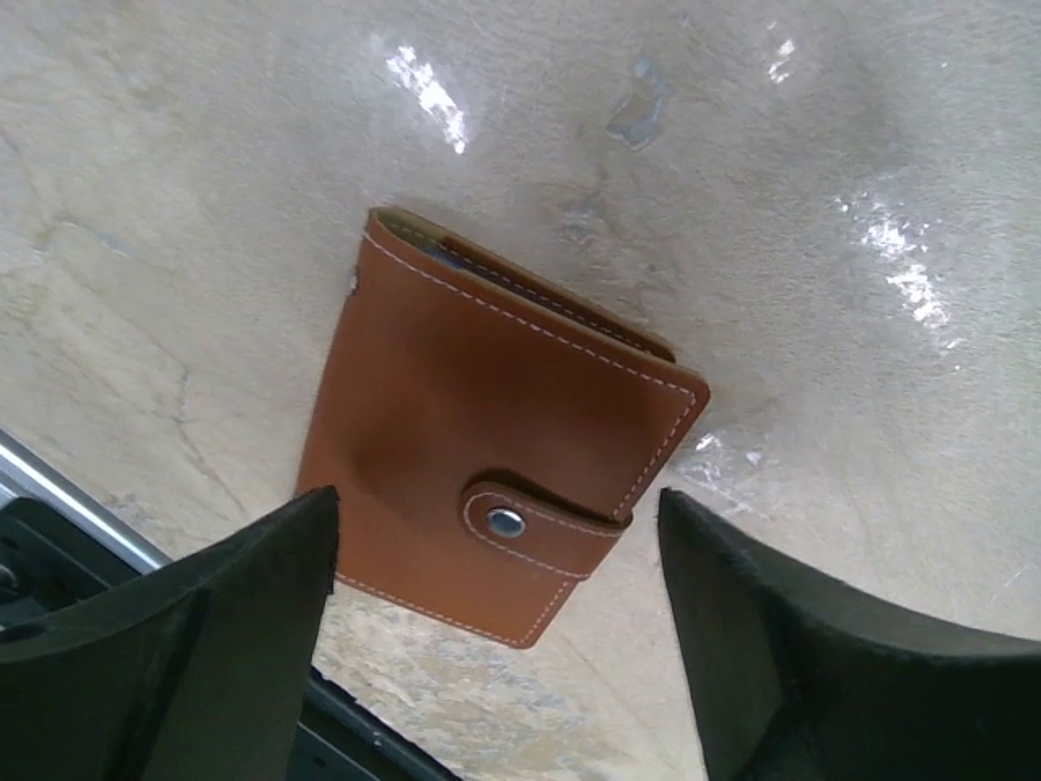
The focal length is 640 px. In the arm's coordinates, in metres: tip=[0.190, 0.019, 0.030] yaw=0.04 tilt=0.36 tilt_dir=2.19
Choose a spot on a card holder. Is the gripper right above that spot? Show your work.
Card holder: pixel (496, 422)
Going straight down, the gripper lands at: (495, 500)
Gap right in the image ≈ 0.001 m
Gap up in the image ≈ 0.022 m
Image right, in the arm's axes = (cos(yaw), sin(yaw)) = (cos(0.04), sin(0.04)) = (0.999, 0.040)
Image up, in the arm's axes = (-sin(yaw), cos(yaw)) = (-0.040, 0.999)
Move = gap right × image right + gap up × image up = 0.001 × (0.999, 0.040) + 0.022 × (-0.040, 0.999) = (0.000, 0.022) m
Goal = tip + move = (0.190, 0.019) + (0.000, 0.022) = (0.190, 0.041) m
Distance to move = √(0.000² + 0.022²) = 0.022 m
Lined up (within 0.02 m)? 0.022 ≥ 0.02, so no
